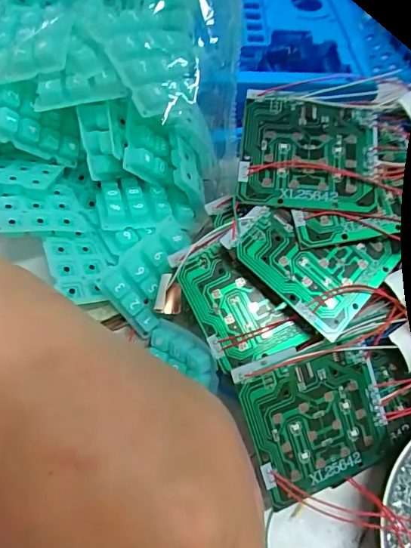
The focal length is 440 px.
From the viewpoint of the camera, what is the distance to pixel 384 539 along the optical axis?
211 millimetres

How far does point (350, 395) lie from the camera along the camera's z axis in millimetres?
225

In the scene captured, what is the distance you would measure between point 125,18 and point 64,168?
101 mm

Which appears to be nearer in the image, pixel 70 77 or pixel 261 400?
pixel 261 400

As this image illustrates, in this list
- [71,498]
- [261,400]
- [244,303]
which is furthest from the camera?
[244,303]

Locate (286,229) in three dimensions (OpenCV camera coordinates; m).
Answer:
(0.042, -0.023, 0.228)

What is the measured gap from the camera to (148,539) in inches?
4.28

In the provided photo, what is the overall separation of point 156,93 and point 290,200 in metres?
0.090

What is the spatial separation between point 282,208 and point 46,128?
152mm

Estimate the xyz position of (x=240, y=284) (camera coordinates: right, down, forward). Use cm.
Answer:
(1.9, 0.6, 23.7)

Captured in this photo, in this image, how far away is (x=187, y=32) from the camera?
31.3 cm

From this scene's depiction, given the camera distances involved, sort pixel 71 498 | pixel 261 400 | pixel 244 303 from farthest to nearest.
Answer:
pixel 244 303 > pixel 261 400 > pixel 71 498

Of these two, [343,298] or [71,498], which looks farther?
[343,298]

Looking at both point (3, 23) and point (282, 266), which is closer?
point (282, 266)

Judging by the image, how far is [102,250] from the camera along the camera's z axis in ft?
0.876

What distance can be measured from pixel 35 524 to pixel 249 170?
0.185 metres

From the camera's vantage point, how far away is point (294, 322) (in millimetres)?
232

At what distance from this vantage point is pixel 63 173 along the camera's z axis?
0.295 metres

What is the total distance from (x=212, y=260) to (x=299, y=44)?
0.219m

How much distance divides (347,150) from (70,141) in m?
0.168

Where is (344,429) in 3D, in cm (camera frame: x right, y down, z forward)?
(7.1, 7.9, 22.4)

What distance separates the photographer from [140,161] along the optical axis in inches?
10.24

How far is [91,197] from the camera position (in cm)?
29.7
